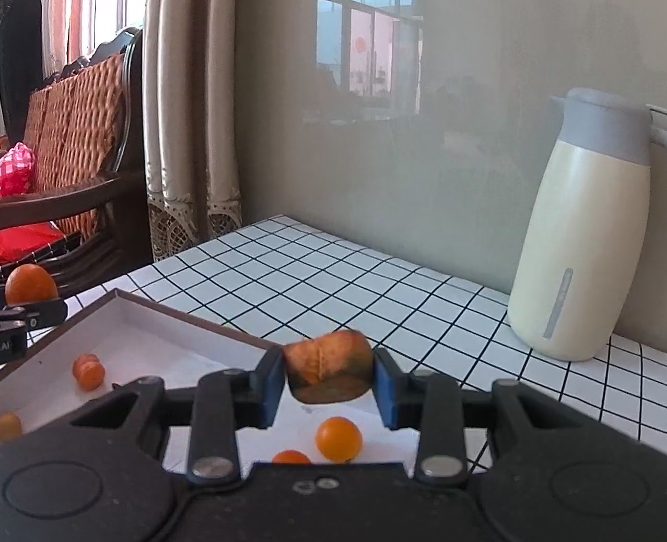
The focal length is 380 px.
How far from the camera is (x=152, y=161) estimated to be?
65.5 cm

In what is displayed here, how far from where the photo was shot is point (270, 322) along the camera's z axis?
41.2cm

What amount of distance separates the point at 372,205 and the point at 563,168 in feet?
1.030

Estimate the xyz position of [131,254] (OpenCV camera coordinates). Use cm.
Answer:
(-45.1, -3.6, 78.9)

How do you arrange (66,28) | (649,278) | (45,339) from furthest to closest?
(66,28) → (649,278) → (45,339)

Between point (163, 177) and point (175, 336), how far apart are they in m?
0.409

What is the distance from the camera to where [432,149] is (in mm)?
491

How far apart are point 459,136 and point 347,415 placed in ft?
1.199

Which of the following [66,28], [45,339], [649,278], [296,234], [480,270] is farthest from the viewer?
[66,28]

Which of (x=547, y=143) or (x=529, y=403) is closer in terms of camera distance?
(x=529, y=403)

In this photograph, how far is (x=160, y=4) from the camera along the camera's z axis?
1.710 feet

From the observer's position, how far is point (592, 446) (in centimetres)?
5.5

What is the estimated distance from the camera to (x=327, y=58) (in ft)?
1.765

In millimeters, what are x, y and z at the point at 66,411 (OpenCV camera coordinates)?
(-233, 124, 265)

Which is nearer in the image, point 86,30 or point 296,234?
point 296,234

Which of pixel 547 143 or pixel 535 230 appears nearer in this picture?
pixel 535 230

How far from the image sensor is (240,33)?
624 millimetres

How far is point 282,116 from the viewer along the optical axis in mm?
632

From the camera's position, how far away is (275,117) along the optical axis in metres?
0.643

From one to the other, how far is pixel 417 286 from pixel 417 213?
0.373 feet

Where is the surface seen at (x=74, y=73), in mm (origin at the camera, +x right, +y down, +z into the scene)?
(-915, -694, 1015)

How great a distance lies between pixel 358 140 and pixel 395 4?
0.702 feet

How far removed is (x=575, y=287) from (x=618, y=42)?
0.287 metres
